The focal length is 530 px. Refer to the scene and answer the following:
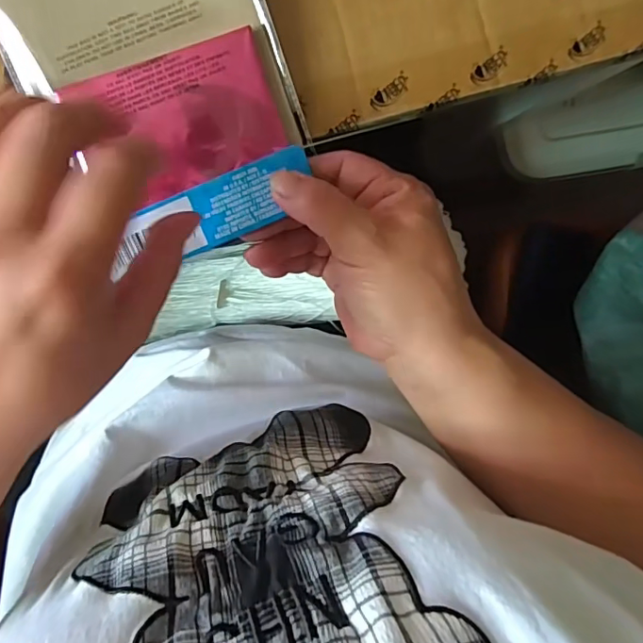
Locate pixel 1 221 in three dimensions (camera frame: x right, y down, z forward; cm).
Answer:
(-9.4, -3.0, 14.1)

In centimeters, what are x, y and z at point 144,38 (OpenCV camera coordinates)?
(-8.0, -12.8, 22.0)

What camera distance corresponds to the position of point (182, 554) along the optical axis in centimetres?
19.5

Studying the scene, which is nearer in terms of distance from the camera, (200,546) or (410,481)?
(200,546)

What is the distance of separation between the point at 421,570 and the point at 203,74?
0.700ft

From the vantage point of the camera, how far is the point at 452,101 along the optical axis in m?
0.269

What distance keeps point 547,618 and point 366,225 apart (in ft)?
0.477

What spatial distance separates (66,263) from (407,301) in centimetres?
14.2

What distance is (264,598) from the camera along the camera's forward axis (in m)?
0.175

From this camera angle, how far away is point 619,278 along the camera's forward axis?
565 mm

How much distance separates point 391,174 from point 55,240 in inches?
6.41

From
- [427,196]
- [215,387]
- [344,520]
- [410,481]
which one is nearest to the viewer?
[344,520]

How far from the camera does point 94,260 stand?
0.153 m

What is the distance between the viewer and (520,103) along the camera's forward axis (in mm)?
598

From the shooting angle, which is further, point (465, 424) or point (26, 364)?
point (465, 424)

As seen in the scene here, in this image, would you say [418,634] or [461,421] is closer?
[418,634]

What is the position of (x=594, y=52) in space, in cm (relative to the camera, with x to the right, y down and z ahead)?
(13.5, -13.7, 27.8)

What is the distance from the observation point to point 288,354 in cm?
35.9

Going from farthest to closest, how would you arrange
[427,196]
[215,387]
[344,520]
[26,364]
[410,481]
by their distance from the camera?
[215,387] > [427,196] > [410,481] > [344,520] > [26,364]

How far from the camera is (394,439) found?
0.939 feet

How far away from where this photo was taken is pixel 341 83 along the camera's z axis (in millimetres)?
257

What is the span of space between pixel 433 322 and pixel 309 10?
6.38 inches

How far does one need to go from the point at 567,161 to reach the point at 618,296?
0.244 m
